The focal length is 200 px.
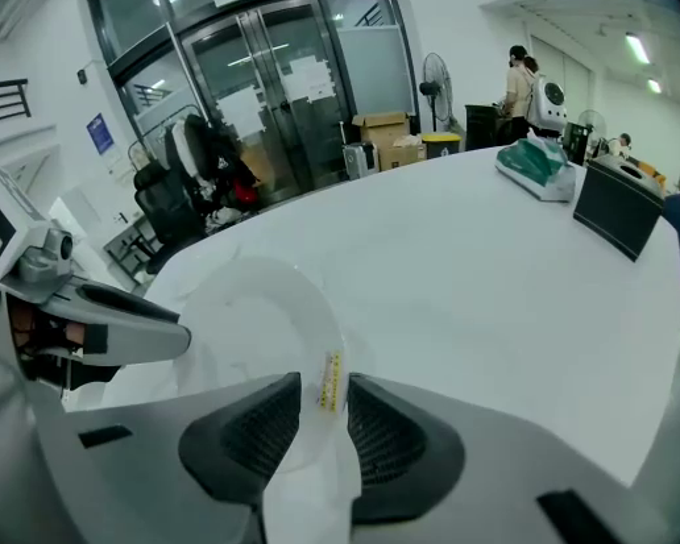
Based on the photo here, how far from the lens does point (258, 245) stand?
12.35 inches

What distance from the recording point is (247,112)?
1791 millimetres

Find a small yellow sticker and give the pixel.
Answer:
(330,381)

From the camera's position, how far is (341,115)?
2.092 metres

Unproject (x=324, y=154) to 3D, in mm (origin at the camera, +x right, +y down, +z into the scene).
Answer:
(-180, -1516, 2344)

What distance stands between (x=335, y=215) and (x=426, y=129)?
118.16 inches

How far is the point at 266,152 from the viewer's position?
2132 millimetres

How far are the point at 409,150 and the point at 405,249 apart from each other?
80.68 inches

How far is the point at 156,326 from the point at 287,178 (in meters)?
2.684

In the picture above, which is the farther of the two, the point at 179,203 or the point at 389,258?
the point at 179,203

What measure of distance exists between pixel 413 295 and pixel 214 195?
8.028ft

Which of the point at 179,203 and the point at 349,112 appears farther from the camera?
the point at 349,112

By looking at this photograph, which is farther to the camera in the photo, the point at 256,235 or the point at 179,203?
the point at 179,203

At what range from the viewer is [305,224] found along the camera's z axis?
13.17 inches

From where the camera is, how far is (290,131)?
206.2cm

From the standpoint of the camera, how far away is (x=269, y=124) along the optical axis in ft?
6.381

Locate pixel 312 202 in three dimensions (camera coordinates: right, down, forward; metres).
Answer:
(-0.056, -0.147, 0.402)

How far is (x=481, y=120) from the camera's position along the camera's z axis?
68.19 inches
